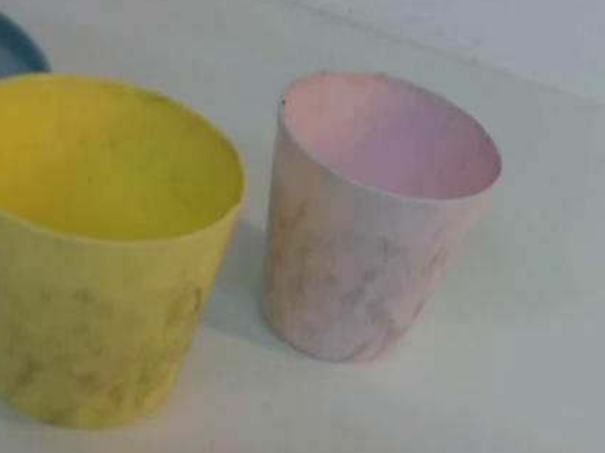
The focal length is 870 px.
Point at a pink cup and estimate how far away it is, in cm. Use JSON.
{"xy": [364, 217], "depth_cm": 31.2}
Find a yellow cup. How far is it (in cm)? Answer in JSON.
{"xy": [84, 254], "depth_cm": 24.4}
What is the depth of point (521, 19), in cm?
65.5
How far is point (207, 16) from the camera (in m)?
0.59
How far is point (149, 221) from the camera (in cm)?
32.7
